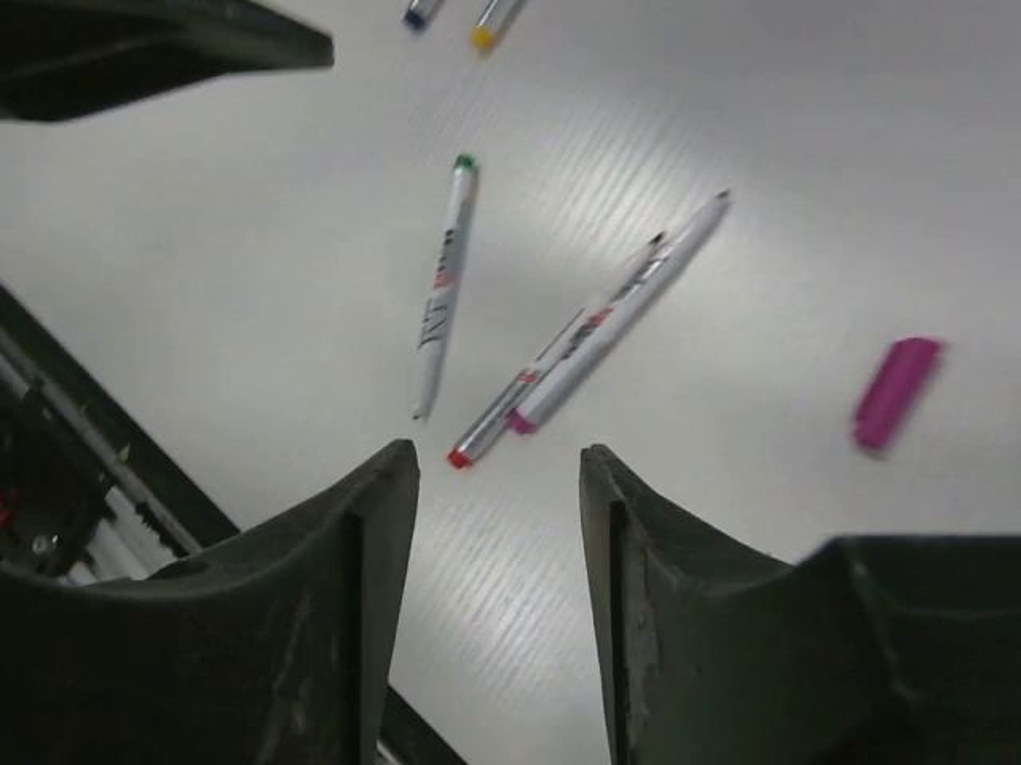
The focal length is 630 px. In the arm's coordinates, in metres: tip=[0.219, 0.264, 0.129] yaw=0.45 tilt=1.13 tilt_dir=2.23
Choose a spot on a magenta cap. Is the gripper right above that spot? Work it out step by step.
Magenta cap: pixel (913, 357)
Spot straight below the gripper: (631, 474)
Gap right in the image ≈ 0.102 m
Gap up in the image ≈ 0.039 m
Image right, in the arm's axes = (cos(yaw), sin(yaw)) = (cos(0.45), sin(0.45)) = (0.900, 0.435)
Image up, in the arm's axes = (-sin(yaw), cos(yaw)) = (-0.435, 0.900)
Move = gap right × image right + gap up × image up = 0.102 × (0.900, 0.435) + 0.039 × (-0.435, 0.900) = (0.075, 0.079) m
New position = tip + move = (0.219, 0.264) + (0.075, 0.079) = (0.294, 0.343) m
Length of the move = √(0.075² + 0.079²) = 0.109 m
Lined up (within 0.02 m)? 0.109 ≥ 0.02, so no
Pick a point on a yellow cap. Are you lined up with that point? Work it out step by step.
Yellow cap: pixel (484, 39)
Spot straight below the gripper: (631, 474)
Gap right in the image ≈ -0.066 m
Gap up in the image ≈ 0.217 m
Image right, in the arm's axes = (cos(yaw), sin(yaw)) = (cos(0.45), sin(0.45)) = (0.900, 0.435)
Image up, in the arm's axes = (-sin(yaw), cos(yaw)) = (-0.435, 0.900)
Move = gap right × image right + gap up × image up = -0.066 × (0.900, 0.435) + 0.217 × (-0.435, 0.900) = (-0.154, 0.167) m
New position = tip + move = (0.219, 0.264) + (-0.154, 0.167) = (0.065, 0.431) m
Length of the move = √((-0.154)² + 0.167²) = 0.227 m
Lined up (within 0.02 m)? 0.227 ≥ 0.02, so no
